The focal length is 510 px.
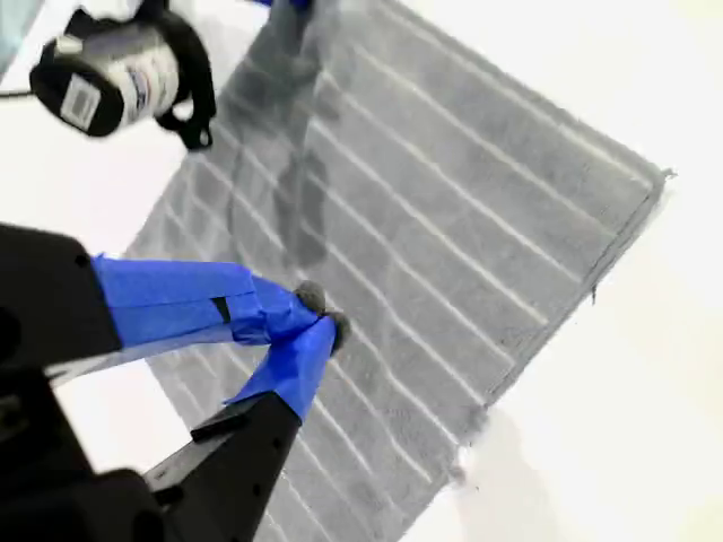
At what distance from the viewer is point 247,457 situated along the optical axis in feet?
0.293

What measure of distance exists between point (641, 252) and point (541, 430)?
0.295 feet

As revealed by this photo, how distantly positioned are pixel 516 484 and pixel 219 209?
0.245 metres

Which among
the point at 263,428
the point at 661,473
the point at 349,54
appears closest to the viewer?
the point at 263,428

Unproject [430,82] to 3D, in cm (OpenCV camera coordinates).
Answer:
(3.4, -9.7, 26.7)

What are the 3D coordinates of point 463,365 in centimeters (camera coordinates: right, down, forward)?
(4.8, 4.7, 25.1)

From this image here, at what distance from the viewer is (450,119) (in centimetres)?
25.9

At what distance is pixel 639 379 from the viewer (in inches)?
8.44

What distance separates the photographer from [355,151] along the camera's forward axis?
28.9cm

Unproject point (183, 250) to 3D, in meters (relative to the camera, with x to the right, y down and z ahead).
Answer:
(-0.129, -0.014, 0.362)

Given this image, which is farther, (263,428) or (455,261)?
(455,261)

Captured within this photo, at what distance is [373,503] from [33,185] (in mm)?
434

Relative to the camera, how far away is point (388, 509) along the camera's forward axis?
0.880 feet

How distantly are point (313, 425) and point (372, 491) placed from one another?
4.9 cm

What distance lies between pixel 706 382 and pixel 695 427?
0.019m

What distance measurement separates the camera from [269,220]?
0.320 m

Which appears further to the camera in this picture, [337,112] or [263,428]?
[337,112]

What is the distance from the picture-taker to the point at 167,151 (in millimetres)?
392

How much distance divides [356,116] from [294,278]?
10.1 centimetres

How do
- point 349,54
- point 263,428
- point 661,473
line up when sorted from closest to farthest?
1. point 263,428
2. point 661,473
3. point 349,54

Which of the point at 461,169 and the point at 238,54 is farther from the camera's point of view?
the point at 238,54

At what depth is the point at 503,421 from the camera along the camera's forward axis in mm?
242

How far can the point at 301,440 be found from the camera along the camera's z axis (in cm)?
29.9
